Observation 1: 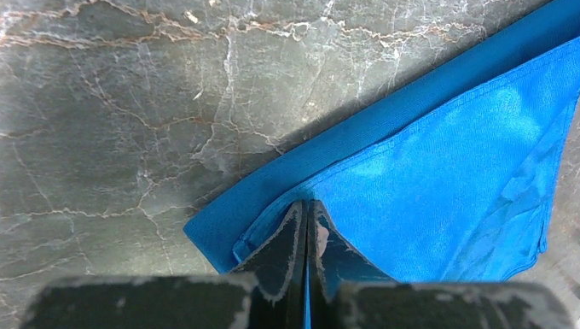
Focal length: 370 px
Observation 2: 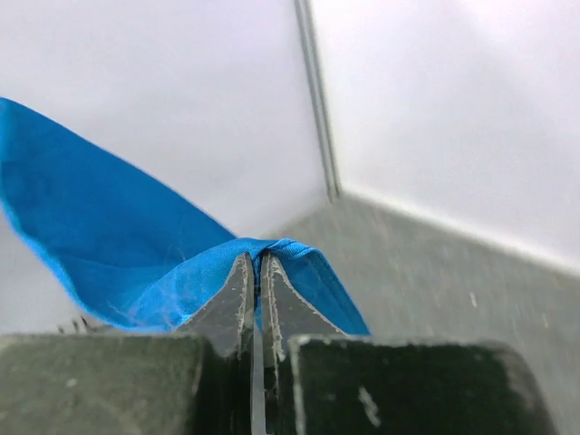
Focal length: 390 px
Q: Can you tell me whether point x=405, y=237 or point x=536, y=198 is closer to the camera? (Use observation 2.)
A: point x=536, y=198
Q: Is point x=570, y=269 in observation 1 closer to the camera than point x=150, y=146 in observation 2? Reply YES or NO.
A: YES.
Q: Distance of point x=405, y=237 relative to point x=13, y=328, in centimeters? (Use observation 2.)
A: 82.2
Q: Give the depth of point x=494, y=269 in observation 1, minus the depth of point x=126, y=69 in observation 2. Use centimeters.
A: -45.2
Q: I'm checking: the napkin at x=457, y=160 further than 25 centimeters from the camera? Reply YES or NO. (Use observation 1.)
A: NO.
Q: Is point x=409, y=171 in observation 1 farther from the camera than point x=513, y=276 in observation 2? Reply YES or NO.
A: NO.
